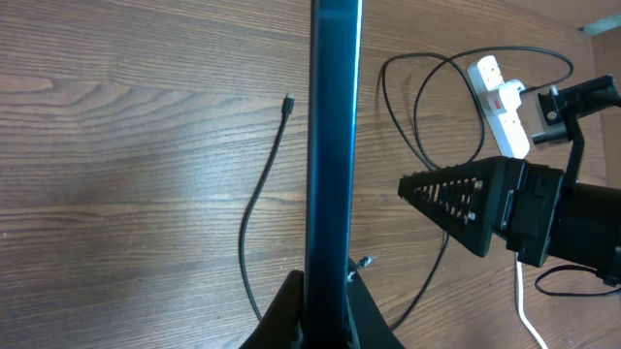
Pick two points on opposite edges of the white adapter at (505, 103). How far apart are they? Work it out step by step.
Physical size ≈ 20.7 cm
Edge pixels: (486, 56), (526, 155)
Size in pixels = sqrt((526 - 486)^2 + (155 - 56)^2) = 107 px
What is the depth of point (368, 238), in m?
0.459
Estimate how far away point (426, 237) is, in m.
0.510
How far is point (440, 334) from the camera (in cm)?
51.0
